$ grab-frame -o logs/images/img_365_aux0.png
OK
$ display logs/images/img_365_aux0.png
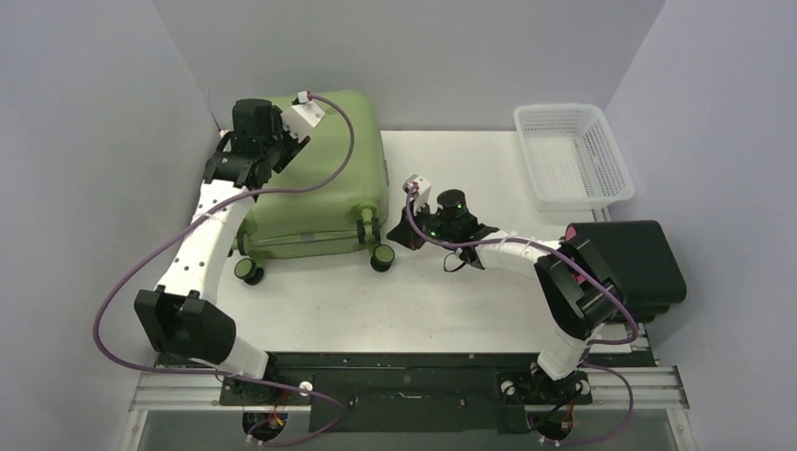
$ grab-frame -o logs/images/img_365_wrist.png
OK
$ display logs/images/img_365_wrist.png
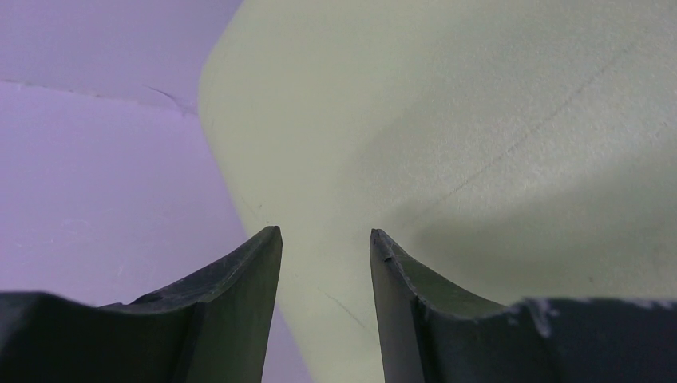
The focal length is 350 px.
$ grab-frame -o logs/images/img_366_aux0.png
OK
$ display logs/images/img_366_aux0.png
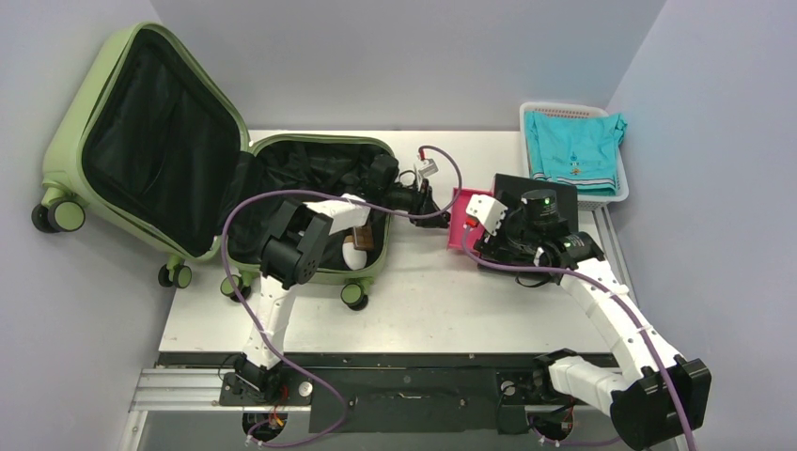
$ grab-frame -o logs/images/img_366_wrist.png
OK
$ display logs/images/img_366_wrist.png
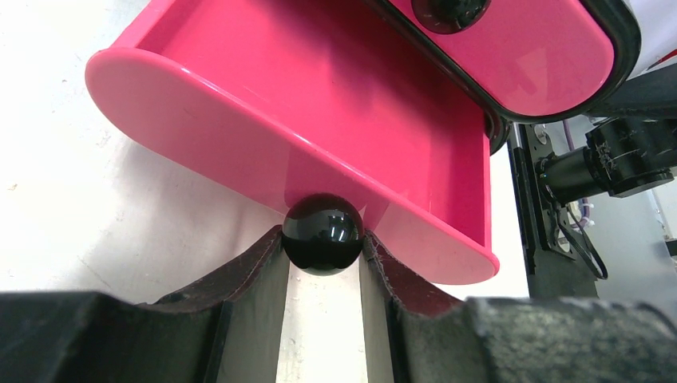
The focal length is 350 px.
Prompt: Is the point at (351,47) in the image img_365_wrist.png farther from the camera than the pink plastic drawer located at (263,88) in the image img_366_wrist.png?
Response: yes

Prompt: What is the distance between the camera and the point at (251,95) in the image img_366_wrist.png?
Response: 16.6 cm

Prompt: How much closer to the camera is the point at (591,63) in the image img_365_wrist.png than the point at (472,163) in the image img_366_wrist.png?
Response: 5.3 cm

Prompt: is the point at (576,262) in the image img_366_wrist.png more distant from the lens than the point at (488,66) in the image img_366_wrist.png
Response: yes

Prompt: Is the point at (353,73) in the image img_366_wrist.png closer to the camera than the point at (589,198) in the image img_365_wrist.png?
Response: no

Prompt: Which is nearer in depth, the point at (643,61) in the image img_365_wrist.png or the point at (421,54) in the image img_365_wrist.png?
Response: the point at (643,61) in the image img_365_wrist.png

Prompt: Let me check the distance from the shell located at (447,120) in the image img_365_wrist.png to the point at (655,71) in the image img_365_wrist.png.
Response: 8.4 cm

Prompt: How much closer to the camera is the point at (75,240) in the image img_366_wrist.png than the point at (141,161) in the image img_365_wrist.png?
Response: 29.4 cm

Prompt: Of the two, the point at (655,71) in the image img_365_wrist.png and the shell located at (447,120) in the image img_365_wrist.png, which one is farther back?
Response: the shell located at (447,120) in the image img_365_wrist.png

